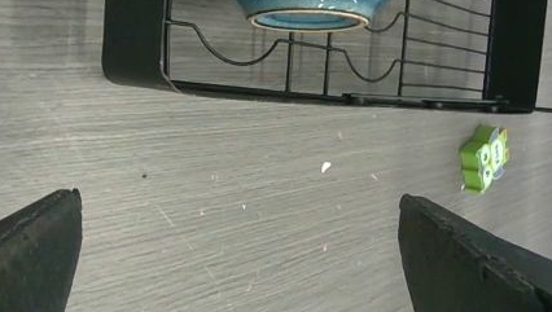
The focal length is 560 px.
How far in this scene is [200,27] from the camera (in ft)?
1.04

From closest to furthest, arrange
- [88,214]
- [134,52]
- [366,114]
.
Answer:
[134,52] < [88,214] < [366,114]

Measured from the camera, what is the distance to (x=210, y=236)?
347 mm

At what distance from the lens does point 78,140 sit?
27.5 centimetres

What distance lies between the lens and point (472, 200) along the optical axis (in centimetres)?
60.1

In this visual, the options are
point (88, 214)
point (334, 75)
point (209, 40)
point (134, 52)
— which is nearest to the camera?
point (134, 52)

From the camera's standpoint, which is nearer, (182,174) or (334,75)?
(182,174)

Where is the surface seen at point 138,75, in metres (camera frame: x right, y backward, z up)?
(-0.062, -0.248, 0.036)

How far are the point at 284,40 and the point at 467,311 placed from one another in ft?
0.91

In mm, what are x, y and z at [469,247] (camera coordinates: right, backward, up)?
(35, -103, -16)

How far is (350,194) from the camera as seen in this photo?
44.6cm

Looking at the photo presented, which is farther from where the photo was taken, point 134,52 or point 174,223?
point 174,223

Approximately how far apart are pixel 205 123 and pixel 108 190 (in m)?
0.07

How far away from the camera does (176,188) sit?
323 mm

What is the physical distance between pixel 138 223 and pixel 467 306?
23.2 cm

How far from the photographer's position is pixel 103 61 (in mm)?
270

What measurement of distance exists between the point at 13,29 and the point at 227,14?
0.13 metres

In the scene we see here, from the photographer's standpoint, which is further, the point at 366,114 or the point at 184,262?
the point at 366,114

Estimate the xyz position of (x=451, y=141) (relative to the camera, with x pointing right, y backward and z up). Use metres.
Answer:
(0.170, -0.554, 0.014)

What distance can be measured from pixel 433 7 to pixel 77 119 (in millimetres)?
327

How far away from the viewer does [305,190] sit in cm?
40.6

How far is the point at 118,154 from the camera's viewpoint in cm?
29.3

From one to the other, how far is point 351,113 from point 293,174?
75 millimetres
